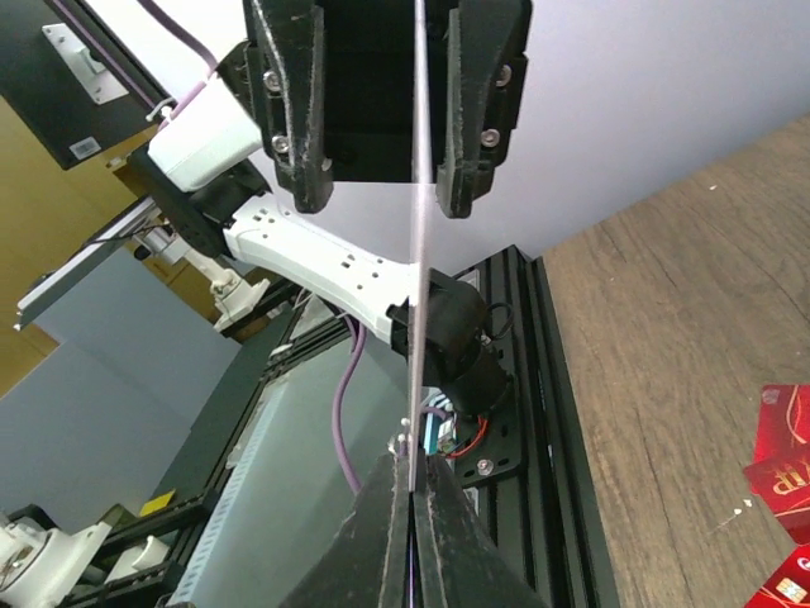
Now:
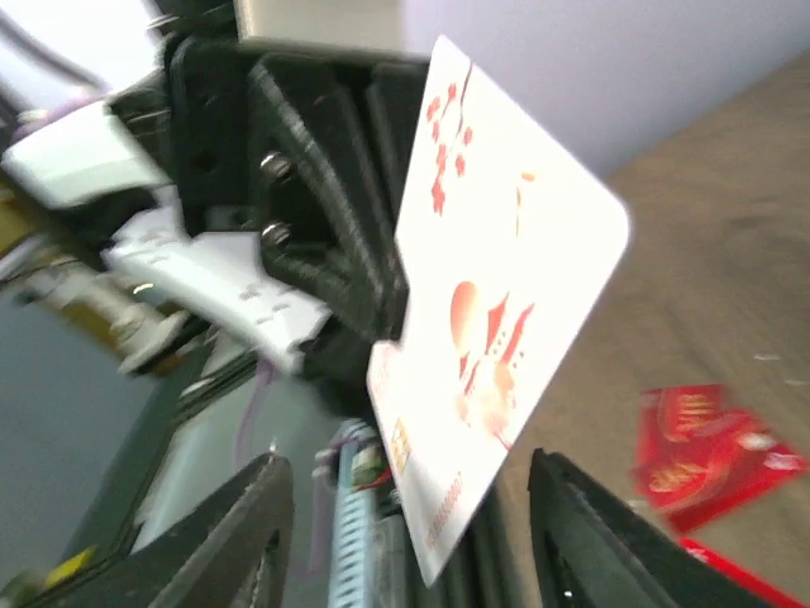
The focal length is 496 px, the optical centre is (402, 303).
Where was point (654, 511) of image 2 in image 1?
[775, 513]
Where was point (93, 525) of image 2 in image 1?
[182, 466]
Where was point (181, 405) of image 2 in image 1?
[271, 364]
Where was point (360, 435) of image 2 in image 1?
[445, 406]
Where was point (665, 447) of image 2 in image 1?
[793, 448]
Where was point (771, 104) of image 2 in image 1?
out of view
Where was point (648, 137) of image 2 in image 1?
[788, 112]
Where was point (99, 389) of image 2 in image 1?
[192, 344]
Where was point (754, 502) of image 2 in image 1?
out of view
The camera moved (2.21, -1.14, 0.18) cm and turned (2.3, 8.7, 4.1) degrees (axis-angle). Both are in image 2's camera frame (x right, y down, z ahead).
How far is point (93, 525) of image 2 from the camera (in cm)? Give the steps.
Same point in image 1: (182, 466)
Lens distortion: small
Without the rotation = (182, 466) rotated by (-2.3, -8.7, -4.1) degrees = (95, 523)
Shift in x = 95 - 93 = 2 px, too small to triangulate
Depth by eye: about 270.7 cm
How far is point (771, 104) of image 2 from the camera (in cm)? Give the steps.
Same point in image 1: out of view, so can't triangulate
Depth by eye: about 52.6 cm
